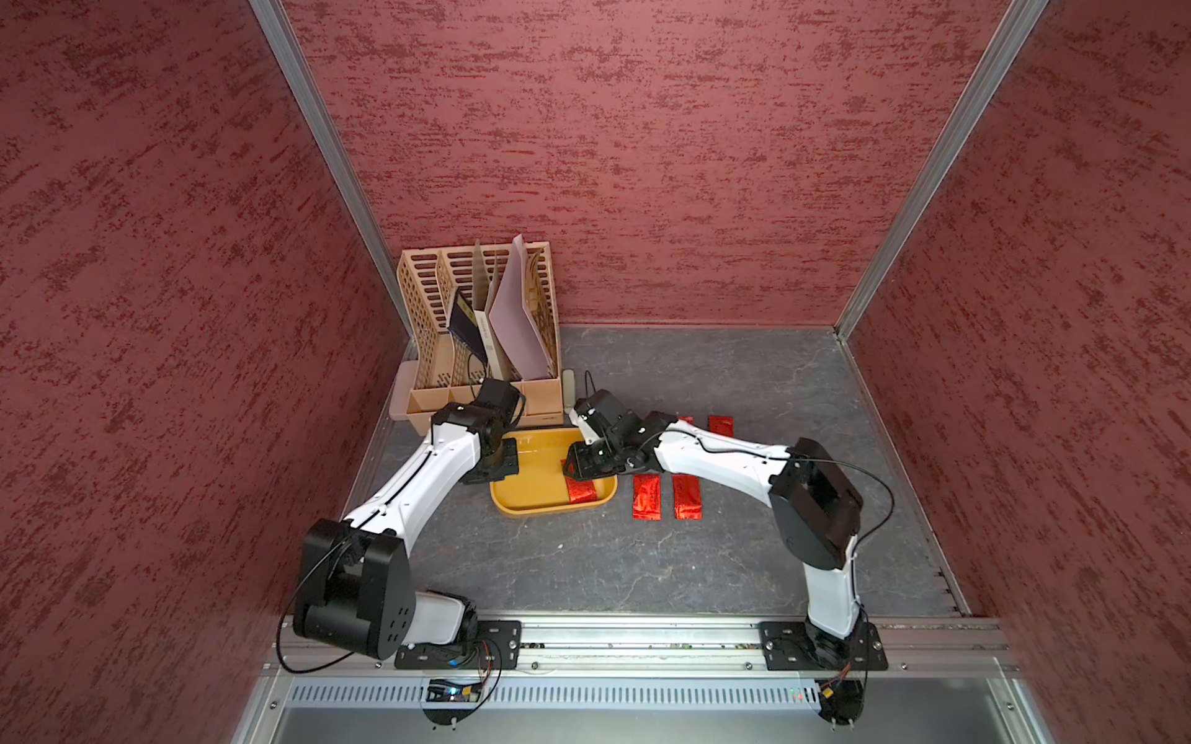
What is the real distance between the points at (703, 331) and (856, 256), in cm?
41.0
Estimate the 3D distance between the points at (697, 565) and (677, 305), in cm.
66.2
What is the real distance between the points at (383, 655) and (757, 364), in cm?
98.4
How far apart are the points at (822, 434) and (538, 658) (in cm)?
74.5
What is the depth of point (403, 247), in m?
1.076
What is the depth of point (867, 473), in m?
0.969
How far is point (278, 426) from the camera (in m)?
0.759
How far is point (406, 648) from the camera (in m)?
0.749
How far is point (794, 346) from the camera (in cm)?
120.3
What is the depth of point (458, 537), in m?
0.873
